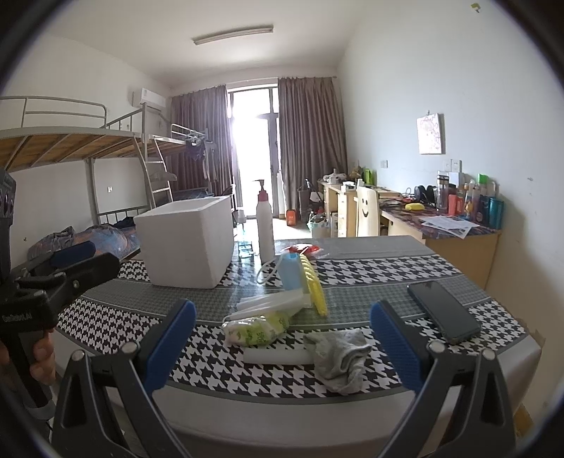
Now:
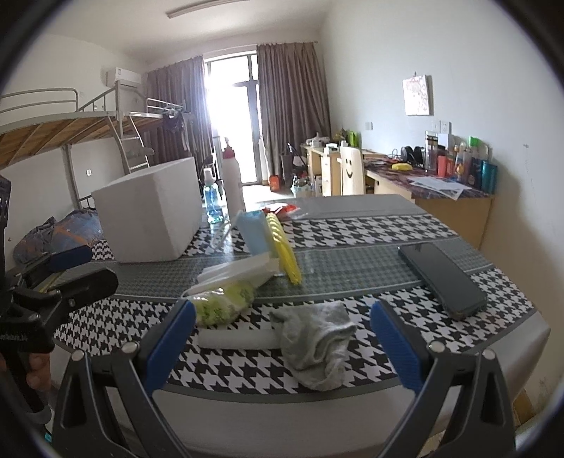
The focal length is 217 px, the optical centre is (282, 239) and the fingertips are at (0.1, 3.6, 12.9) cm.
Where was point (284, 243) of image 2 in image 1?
[316, 282]
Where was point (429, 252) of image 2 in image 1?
[434, 289]
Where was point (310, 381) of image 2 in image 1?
[337, 386]
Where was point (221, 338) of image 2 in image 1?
[262, 355]
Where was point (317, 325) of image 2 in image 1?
[342, 345]
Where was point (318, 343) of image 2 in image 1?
[343, 358]
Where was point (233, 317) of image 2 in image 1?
[273, 339]
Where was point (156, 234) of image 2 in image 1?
[197, 265]
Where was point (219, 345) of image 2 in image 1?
[260, 361]
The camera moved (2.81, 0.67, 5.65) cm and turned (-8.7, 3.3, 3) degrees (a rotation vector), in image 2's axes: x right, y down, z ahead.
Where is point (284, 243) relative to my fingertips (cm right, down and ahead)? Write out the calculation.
In image 1: (316, 282)
Lens distortion: small
With the camera's turn undone = (316, 282) rotated by (8.7, -3.3, -3) degrees = (304, 247)
Parallax in x = 304 - 284 = 20 px
Pixels from centre = 304 - 282 = 22 px
Depth = (focal length * move right - pixels from centre * move ahead) / parallax = (217 * 2.81 - 22 * 5.65) / 20 = (609.77 - 124.3) / 20 = 485.47 / 20 = 24.3 cm
Right of the camera = (x - centre x) * depth / focal length = (284 - 282) * 24.3 / 217 = 0.2 cm
Down from the camera = (y - centre y) * depth / focal length = (243 - 239) * 24.3 / 217 = 0.4 cm
Offset = (right, down, depth) - fingertips = (0.2, 0.4, 24.3) - (0.1, 3.6, 12.9) = (0.1, -3.2, 11.4) cm
Would closing now pinch that exact spot? no
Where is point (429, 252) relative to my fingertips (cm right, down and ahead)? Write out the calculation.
In image 1: (434, 289)
Lens distortion: too large to triangulate
Depth ≈ 26.5 cm
Right of the camera ≈ 21.8 cm
Down from the camera ≈ 1.9 cm
Offset = (right, down, depth) - fingertips = (21.8, 1.9, 26.5) - (0.1, 3.6, 12.9) = (21.7, -1.7, 13.6) cm
Would closing now pinch that exact spot? no
